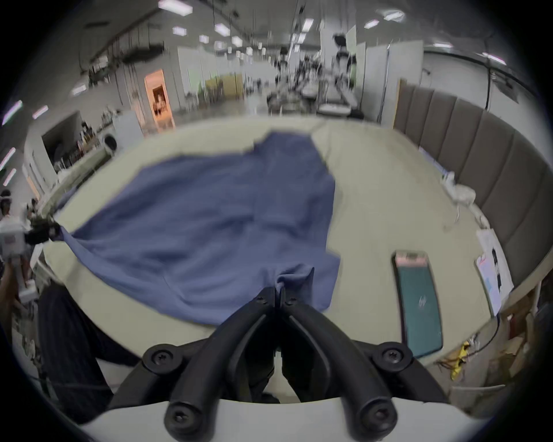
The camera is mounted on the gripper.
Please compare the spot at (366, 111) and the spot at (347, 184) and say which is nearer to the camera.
the spot at (347, 184)

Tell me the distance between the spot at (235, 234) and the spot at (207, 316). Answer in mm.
~123 millimetres

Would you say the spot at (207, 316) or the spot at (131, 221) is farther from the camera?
the spot at (131, 221)

